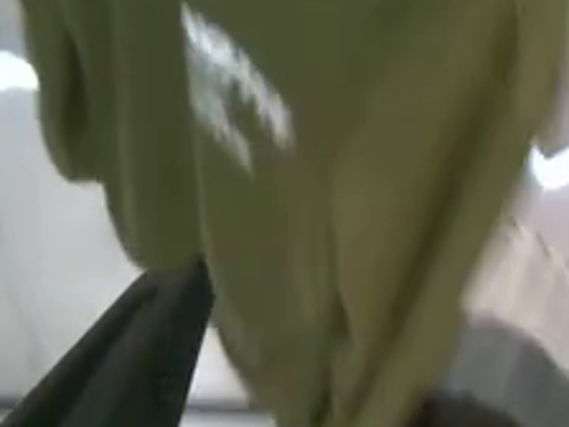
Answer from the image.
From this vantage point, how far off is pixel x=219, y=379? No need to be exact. 118 cm
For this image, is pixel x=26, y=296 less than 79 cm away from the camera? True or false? False
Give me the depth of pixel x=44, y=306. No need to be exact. 123 cm
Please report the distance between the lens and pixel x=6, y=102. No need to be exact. 143 cm
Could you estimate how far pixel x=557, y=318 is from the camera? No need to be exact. 89 cm
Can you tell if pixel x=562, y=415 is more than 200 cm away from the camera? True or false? False
